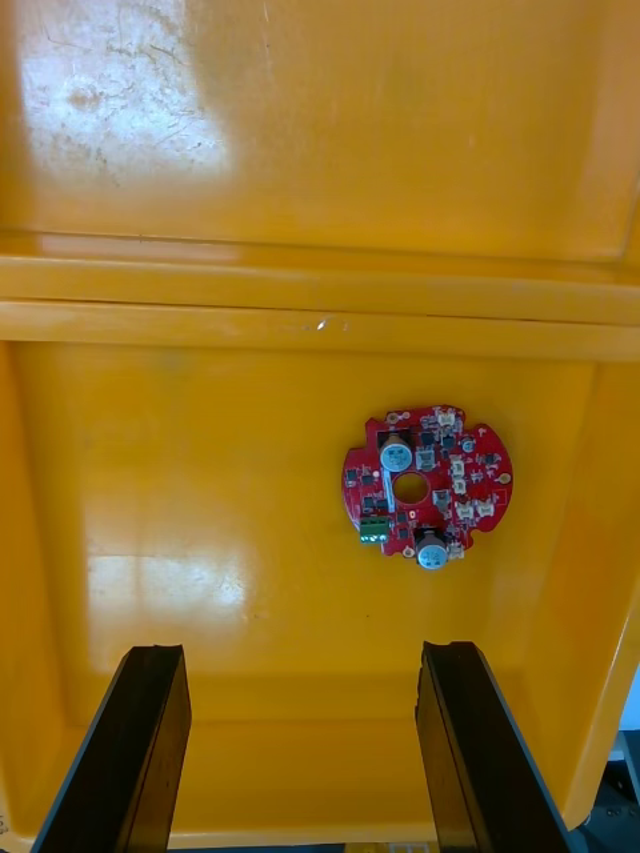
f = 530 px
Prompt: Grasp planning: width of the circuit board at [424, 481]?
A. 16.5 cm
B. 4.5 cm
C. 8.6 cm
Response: C.

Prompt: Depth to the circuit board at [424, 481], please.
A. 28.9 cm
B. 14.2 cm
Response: A.

